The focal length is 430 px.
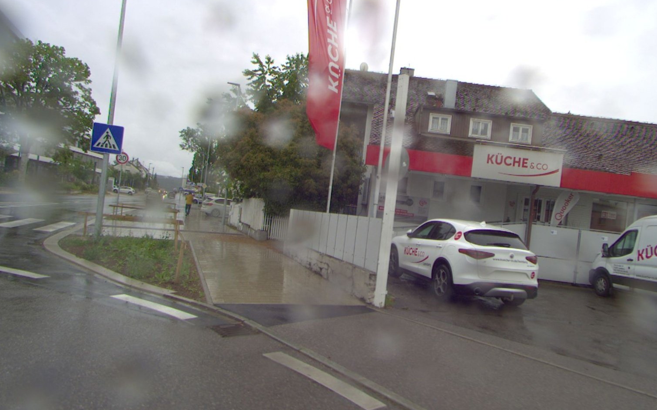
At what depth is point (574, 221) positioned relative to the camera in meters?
17.1

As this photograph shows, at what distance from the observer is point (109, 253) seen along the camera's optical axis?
1042 centimetres

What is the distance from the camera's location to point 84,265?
8.59 m

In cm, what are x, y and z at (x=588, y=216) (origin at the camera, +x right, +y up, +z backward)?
(1076, -44, -1704)

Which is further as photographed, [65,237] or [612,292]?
[65,237]

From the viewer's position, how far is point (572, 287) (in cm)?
1349

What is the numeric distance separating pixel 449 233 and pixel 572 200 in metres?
7.52

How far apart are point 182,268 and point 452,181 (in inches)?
447

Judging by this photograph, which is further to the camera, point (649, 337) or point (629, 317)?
point (629, 317)

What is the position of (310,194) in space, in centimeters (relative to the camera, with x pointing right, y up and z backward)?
(-67, 37, -1592)

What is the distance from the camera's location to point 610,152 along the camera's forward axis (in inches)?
692

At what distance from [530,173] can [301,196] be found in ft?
26.7

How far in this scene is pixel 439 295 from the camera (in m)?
8.71

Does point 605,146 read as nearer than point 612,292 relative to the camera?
No

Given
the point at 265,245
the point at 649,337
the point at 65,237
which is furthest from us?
the point at 265,245

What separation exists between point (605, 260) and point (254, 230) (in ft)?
42.3

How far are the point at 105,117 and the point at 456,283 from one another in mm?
19572

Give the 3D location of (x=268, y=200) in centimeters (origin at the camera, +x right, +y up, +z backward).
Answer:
(-230, 17, -1681)

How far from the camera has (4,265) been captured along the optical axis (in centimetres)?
757

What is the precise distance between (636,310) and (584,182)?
429 centimetres

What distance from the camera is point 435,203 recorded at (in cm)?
1645

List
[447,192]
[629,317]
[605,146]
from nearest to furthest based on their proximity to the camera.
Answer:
[629,317] < [447,192] < [605,146]

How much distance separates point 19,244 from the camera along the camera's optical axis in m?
10.8
